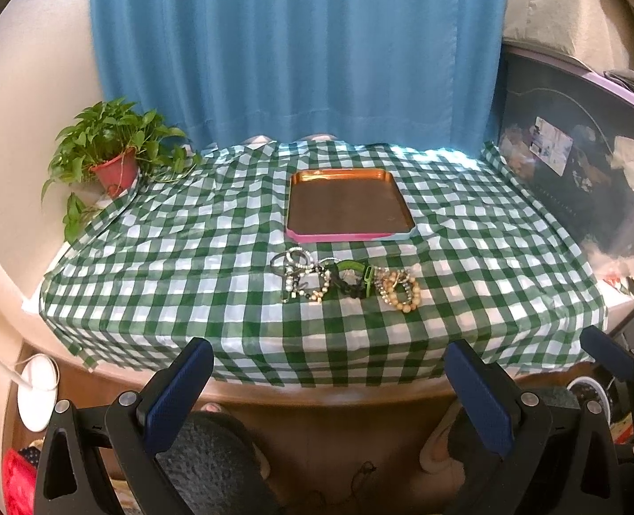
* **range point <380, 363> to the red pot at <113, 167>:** 31.2 in
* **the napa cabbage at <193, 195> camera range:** Napa cabbage not visible
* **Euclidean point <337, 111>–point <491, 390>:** 32.8 in
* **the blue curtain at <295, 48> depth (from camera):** 23.4 in
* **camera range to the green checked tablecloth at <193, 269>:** 18.5 in
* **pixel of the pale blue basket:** Pale blue basket not found
